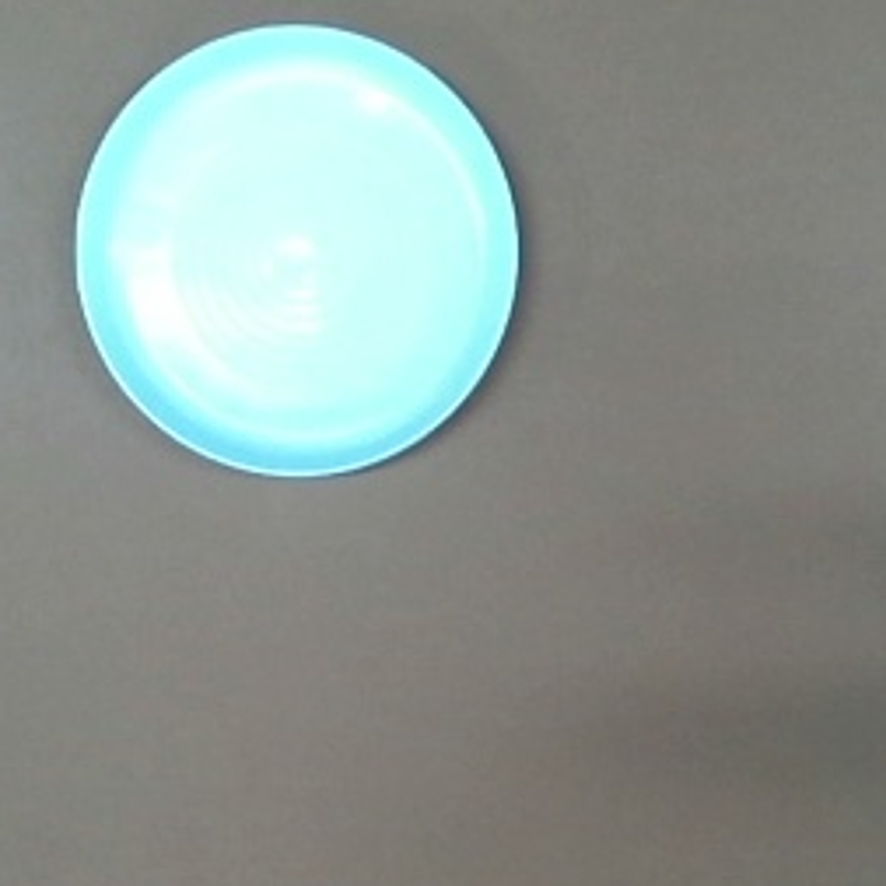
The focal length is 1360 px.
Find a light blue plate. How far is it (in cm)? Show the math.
Pixel: (295, 229)
Edge pixels: (297, 26), (297, 474)
Span in pixels = 474 - 26 = 448 px
Real span ≈ 18.5 cm
Depth = focal length * real span / span in pixels = 1360 * 18.5 / 448 = 56.2 cm
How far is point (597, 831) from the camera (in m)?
0.615
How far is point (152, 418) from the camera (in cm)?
57.4
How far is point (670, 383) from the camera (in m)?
0.590
